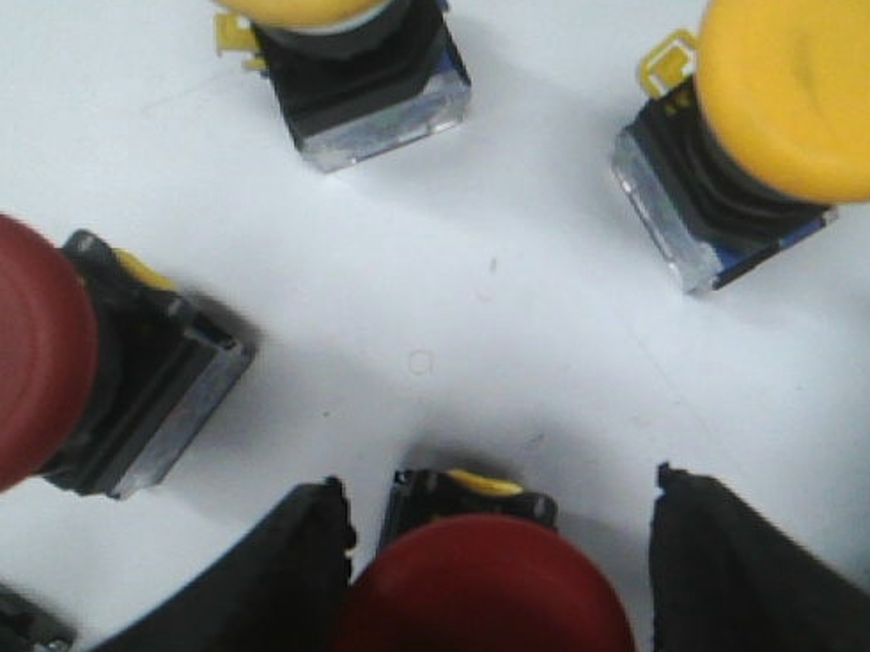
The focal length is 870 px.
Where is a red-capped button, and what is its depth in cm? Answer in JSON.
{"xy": [13, 330], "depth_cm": 10.7}
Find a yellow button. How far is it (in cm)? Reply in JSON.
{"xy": [844, 57], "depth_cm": 11.3}
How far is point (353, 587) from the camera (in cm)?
10.9
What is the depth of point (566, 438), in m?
0.18
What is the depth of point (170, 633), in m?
0.08
